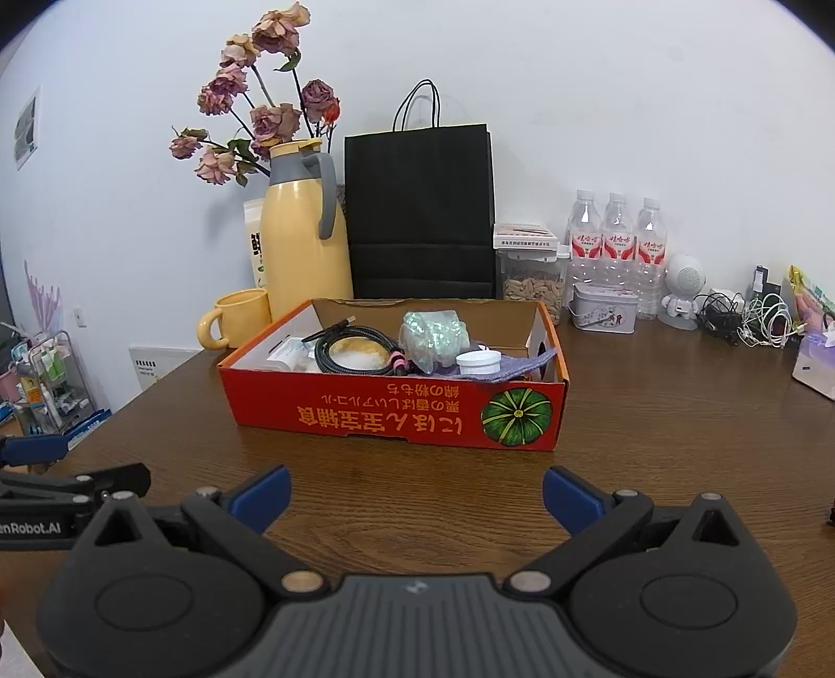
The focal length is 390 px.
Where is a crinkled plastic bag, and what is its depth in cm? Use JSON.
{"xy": [433, 337], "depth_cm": 35.4}
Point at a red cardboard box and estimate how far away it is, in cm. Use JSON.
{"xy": [427, 410], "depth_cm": 32.4}
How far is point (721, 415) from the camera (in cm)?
34.4
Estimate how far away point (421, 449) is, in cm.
33.8
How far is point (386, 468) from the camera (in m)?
0.318
